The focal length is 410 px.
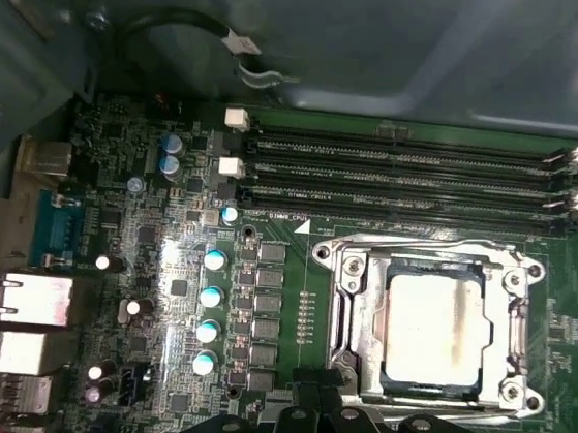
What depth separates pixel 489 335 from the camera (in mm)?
169

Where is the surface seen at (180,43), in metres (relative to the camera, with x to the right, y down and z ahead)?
(-0.038, -0.060, 0.144)

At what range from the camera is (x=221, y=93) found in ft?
0.589

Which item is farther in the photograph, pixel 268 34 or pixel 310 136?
pixel 310 136

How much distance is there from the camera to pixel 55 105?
0.430 feet

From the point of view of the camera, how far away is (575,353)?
17.6cm

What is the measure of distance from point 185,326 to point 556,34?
16.7cm

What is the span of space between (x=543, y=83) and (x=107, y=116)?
17.8 centimetres

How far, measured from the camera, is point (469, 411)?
0.166 meters

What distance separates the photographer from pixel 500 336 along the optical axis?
16.9cm

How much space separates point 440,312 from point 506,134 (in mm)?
88

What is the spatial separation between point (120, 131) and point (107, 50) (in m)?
0.044

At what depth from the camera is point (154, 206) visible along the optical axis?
178 mm

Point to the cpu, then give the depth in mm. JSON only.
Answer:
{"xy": [431, 328], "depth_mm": 167}

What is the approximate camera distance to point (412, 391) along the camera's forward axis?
0.166 meters

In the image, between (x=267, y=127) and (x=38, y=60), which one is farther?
(x=267, y=127)

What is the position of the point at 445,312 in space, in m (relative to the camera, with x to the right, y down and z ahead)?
(0.065, 0.040, 0.168)

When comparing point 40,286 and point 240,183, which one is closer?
point 40,286
